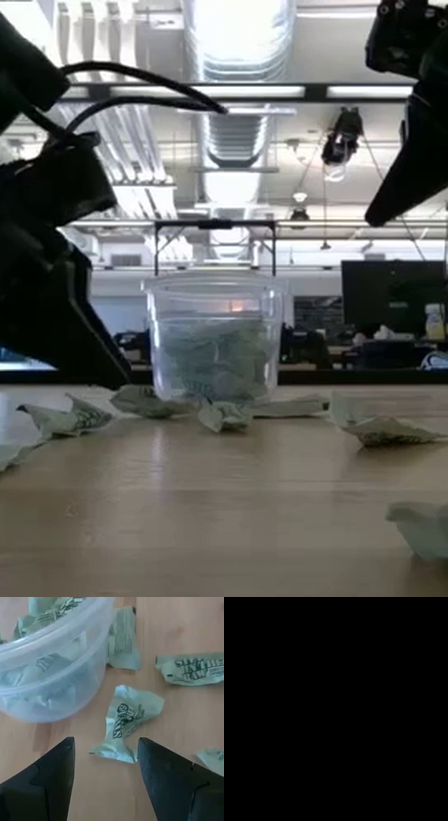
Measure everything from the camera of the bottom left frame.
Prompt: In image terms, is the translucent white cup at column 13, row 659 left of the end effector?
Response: Yes.

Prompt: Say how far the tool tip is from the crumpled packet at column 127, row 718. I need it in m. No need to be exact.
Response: 0.03 m.

